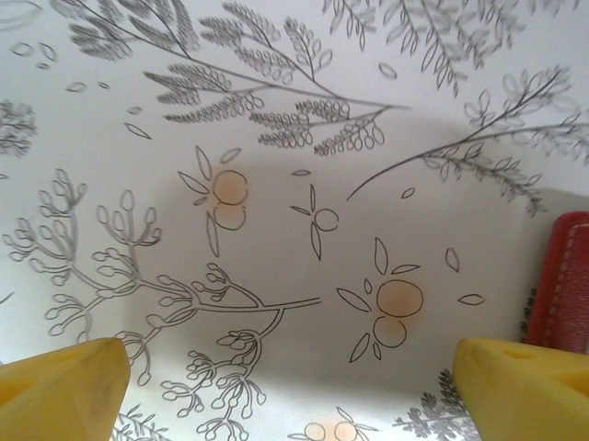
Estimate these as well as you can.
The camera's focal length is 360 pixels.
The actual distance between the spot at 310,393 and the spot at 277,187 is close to 6 centimeters.
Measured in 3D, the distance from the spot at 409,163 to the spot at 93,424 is 10 centimeters.
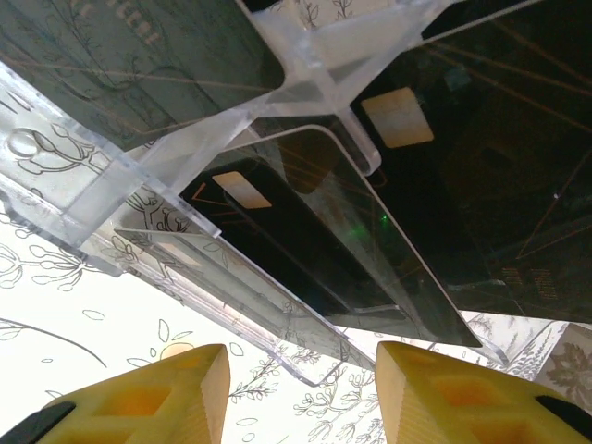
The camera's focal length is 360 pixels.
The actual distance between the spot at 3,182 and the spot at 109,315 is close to 5 centimeters.
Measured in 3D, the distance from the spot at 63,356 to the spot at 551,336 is 38 centimeters.
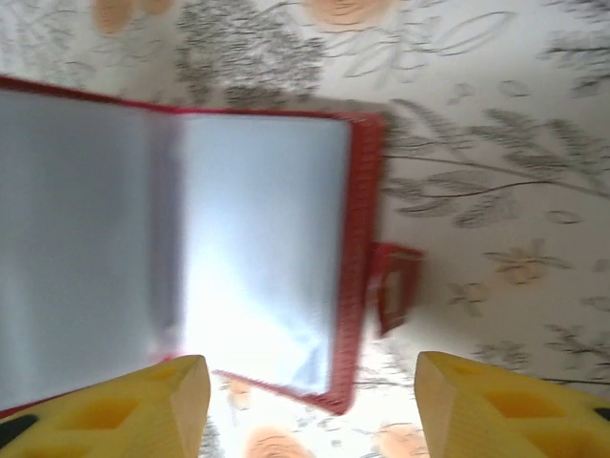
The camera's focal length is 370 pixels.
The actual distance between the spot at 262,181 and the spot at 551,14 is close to 10 centimeters.
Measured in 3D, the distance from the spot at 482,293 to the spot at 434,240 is 2 centimeters.
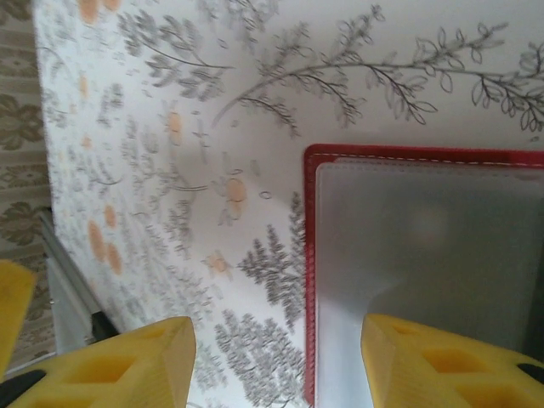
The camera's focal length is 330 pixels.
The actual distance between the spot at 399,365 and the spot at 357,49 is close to 9 centimeters.
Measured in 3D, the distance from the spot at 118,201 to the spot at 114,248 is 5 centimeters.
